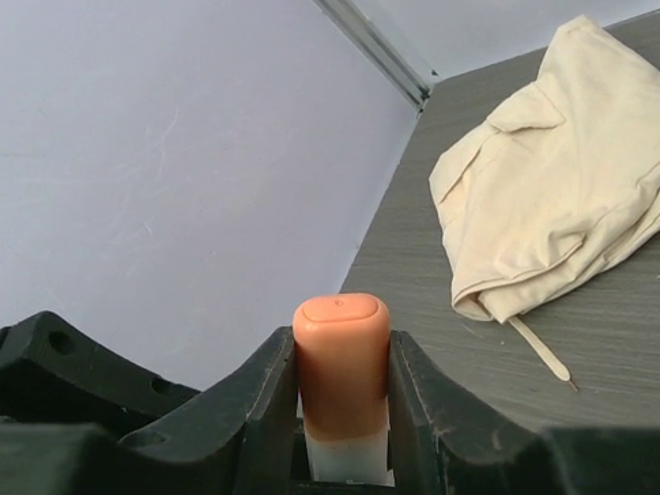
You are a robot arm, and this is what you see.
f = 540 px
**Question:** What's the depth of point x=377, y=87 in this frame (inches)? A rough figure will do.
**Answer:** 36 in

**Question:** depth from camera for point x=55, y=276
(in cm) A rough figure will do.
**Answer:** 61 cm

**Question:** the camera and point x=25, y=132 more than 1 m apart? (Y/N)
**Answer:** N

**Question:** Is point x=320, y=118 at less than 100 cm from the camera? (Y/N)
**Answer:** Y

